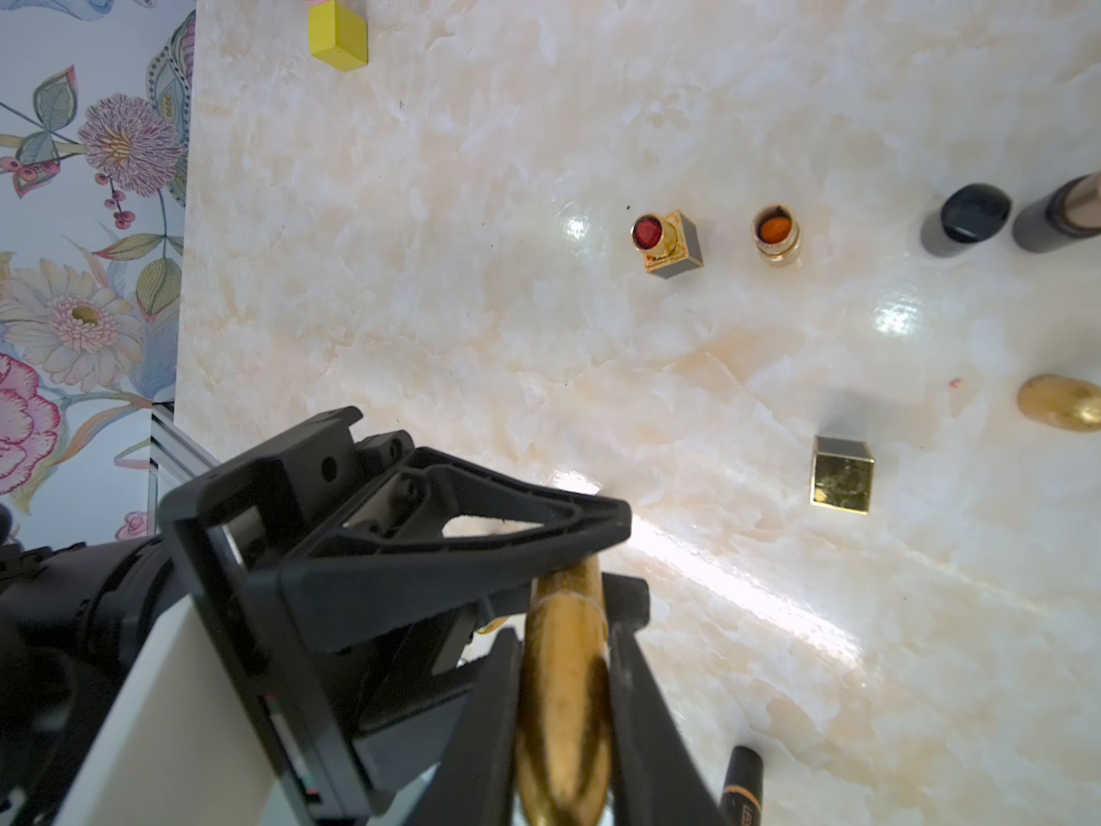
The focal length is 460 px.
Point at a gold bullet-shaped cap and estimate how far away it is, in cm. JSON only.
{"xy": [561, 735], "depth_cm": 7.2}
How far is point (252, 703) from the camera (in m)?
0.106
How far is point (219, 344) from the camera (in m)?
0.497
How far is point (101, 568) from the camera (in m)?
0.146
